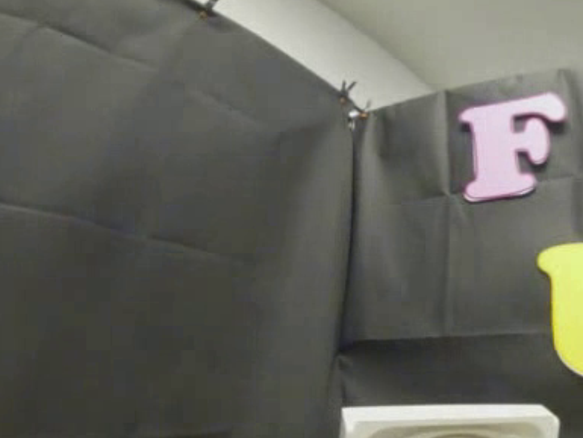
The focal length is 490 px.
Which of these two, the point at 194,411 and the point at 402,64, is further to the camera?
the point at 402,64

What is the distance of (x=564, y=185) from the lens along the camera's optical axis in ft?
3.379

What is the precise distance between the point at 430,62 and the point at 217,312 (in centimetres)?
313.4

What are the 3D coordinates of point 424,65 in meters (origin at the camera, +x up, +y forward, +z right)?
(1.391, 3.500, 0.942)

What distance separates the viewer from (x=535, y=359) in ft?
2.854

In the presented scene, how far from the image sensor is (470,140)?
131.2 cm

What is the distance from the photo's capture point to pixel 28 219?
755mm

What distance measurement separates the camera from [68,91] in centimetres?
88.6

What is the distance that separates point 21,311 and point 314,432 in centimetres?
75.9

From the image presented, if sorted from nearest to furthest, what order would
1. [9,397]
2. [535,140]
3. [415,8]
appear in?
[9,397] → [535,140] → [415,8]

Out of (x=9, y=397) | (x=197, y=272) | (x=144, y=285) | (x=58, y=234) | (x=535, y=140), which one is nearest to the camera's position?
(x=9, y=397)

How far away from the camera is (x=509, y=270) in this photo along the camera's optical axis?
3.354 ft

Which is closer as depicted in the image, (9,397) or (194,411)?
(9,397)

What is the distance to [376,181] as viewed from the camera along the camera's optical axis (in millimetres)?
1491

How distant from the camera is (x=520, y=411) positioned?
1.453ft

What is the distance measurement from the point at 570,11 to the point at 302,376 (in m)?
2.862

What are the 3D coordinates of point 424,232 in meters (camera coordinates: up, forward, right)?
(-0.034, 1.254, 0.351)

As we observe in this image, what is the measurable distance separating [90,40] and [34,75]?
184 mm

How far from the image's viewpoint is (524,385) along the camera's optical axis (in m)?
0.858

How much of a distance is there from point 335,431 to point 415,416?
2.558ft

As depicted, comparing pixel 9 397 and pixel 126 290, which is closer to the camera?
pixel 9 397

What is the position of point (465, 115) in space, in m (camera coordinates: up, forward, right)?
(0.375, 1.374, 0.499)

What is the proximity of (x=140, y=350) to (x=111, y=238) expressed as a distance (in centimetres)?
24.4
